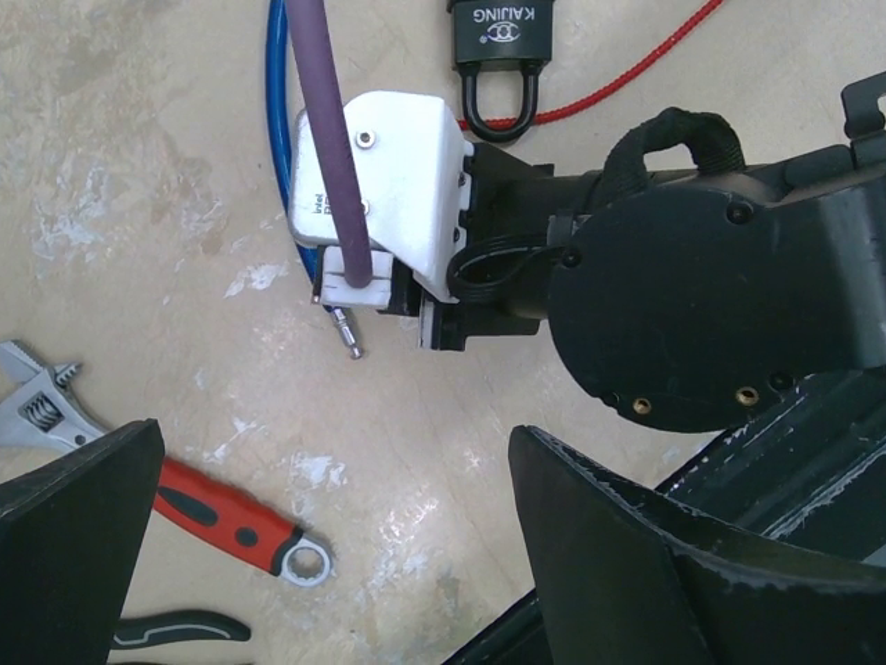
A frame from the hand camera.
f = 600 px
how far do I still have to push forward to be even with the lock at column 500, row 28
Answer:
About 246 mm
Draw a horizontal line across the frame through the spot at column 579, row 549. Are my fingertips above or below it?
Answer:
Above
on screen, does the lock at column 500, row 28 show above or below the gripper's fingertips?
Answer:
Above
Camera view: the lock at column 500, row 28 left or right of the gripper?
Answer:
Right
